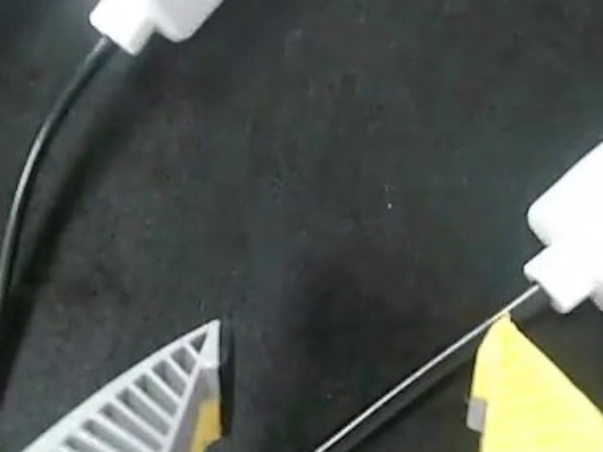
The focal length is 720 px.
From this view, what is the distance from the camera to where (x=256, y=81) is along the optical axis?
6.00 inches

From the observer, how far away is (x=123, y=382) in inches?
4.21

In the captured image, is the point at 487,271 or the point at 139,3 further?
the point at 487,271

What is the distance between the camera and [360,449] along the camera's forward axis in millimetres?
150

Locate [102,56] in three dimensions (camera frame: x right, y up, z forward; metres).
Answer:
(-0.038, 0.033, 0.138)

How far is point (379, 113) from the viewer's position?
0.500ft

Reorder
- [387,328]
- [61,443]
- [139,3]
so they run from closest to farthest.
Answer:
1. [61,443]
2. [139,3]
3. [387,328]

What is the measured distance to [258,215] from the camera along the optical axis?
152mm

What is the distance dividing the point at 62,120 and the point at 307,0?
0.185 ft

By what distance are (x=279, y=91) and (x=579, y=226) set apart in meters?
0.065

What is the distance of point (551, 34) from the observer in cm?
15.3

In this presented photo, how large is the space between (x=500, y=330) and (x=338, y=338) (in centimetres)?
3.6

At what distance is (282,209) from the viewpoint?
15.2 centimetres

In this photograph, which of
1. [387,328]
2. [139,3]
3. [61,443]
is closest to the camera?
[61,443]

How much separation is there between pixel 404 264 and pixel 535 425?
0.054 meters

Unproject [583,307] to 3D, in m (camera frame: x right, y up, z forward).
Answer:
(0.057, -0.017, 0.151)

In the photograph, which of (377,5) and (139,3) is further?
(377,5)

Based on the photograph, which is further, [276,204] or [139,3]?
[276,204]

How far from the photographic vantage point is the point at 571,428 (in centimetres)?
10.2

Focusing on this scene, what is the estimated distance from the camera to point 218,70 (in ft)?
0.500

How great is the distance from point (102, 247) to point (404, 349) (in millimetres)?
67

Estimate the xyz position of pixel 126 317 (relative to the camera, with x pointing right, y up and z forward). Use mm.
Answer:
(-37, -19, 151)
